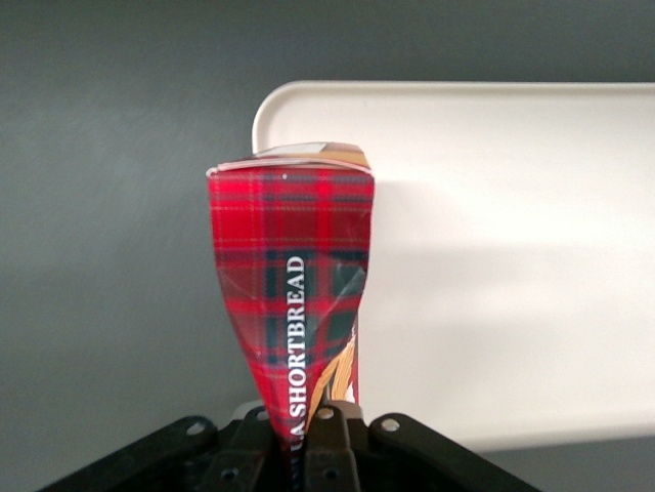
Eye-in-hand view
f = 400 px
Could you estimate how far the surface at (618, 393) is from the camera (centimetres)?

29.9 centimetres

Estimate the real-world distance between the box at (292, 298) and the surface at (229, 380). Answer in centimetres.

18.8 centimetres

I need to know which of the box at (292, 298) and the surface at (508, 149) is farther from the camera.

The surface at (508, 149)

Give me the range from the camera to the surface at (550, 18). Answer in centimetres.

26.5 centimetres

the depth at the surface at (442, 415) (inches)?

11.1 inches

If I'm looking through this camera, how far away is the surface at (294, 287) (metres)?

0.097 metres

